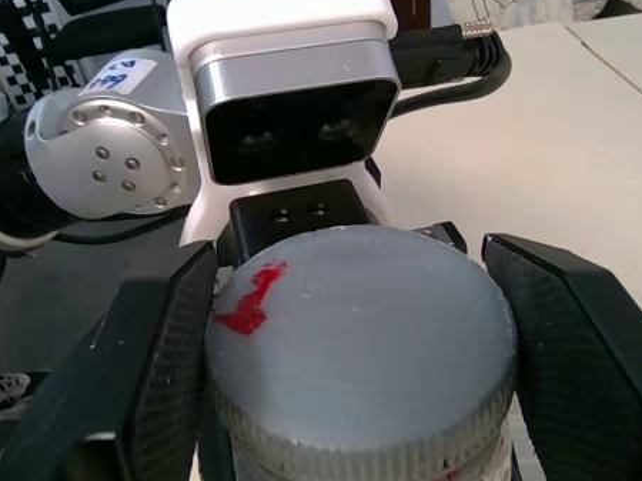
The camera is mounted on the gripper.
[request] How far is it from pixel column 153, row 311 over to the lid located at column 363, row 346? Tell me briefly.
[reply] Roughly 1.2 in in a straight line.
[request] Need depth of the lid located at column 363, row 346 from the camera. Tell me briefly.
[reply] Approximately 3.3 in.
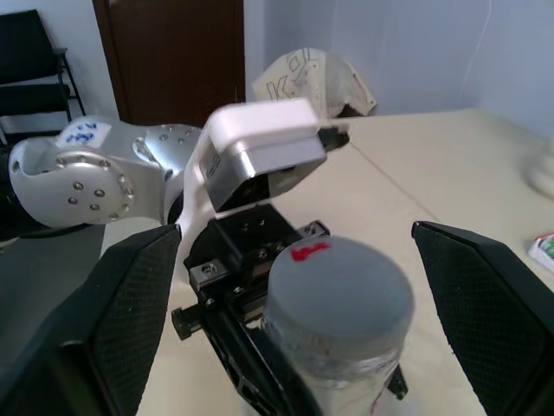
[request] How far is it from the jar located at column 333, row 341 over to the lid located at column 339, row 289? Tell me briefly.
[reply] Roughly 0.6 in in a straight line.
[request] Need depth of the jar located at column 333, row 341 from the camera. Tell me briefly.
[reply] Approximately 3.8 in.
